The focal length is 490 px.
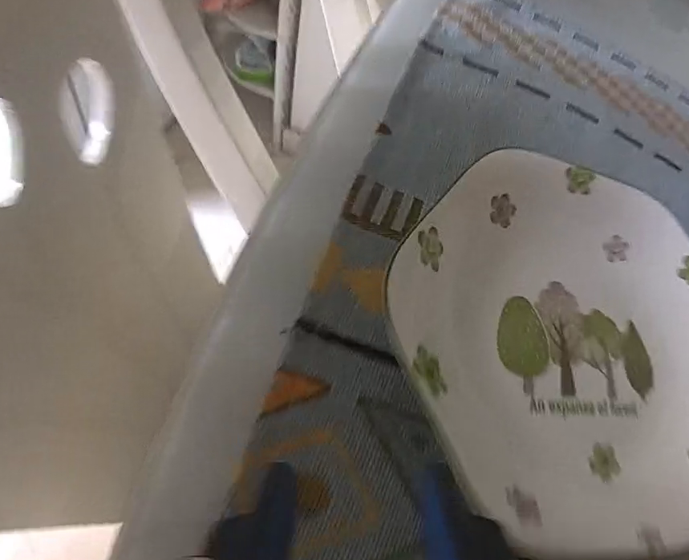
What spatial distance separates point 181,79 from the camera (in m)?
0.267

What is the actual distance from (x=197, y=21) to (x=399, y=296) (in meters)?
0.213

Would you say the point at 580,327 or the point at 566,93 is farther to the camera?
the point at 566,93

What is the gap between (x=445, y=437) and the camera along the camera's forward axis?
5.99 inches

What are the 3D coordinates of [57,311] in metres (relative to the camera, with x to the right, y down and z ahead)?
(-0.141, 0.011, 0.212)

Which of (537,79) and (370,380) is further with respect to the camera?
(537,79)

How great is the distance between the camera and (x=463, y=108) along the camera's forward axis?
0.281 metres

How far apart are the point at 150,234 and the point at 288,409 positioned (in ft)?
0.490

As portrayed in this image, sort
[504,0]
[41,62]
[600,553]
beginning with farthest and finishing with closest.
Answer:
1. [504,0]
2. [41,62]
3. [600,553]

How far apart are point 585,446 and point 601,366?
0.040 meters

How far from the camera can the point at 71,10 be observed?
0.177 meters

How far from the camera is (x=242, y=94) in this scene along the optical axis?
1133mm

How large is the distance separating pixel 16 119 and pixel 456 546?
0.221 metres

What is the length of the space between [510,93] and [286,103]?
2.702 ft

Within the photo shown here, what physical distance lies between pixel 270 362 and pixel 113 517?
17.3cm

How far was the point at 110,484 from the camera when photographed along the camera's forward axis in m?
0.252

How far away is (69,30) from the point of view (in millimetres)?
181

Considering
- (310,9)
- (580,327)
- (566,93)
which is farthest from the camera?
(310,9)

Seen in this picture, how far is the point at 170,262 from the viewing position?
0.960ft

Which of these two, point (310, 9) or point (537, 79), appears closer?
point (537, 79)

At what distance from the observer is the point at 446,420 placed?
0.159m

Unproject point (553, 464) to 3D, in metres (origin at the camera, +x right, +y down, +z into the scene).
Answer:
(0.086, 0.074, 0.179)

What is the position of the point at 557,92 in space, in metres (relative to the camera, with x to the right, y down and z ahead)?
(0.149, -0.138, 0.312)
